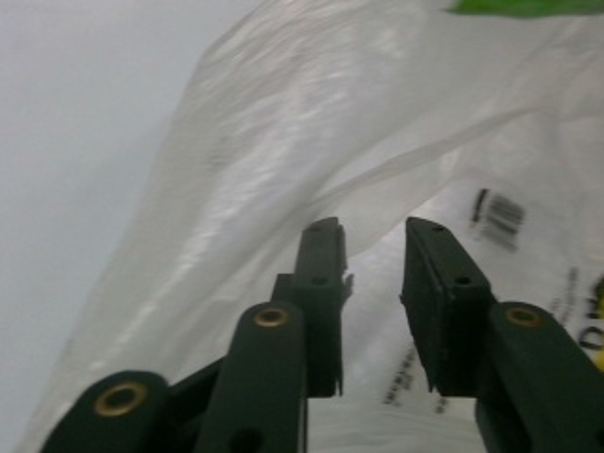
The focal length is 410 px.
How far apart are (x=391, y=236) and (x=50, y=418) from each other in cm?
15.5

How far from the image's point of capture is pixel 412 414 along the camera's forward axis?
165 mm

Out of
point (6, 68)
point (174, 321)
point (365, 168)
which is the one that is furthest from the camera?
point (6, 68)

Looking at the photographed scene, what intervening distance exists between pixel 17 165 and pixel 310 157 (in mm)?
145

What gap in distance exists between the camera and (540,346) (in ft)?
0.194

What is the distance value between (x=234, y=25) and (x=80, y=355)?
0.211 metres

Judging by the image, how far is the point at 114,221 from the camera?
0.664 feet

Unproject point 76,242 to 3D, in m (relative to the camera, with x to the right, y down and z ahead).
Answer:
(-0.103, 0.007, 0.196)

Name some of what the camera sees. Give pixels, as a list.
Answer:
- film (310, 123)

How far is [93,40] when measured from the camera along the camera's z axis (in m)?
0.255

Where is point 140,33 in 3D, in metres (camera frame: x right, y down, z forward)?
(-0.100, -0.121, 0.262)

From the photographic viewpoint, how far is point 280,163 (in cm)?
19.8

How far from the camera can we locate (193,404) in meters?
0.065

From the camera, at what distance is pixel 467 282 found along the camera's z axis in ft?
0.239

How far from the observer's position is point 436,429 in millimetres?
164

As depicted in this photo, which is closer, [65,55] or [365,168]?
[365,168]

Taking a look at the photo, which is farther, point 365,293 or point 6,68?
point 6,68

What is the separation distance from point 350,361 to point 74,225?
14.2 centimetres
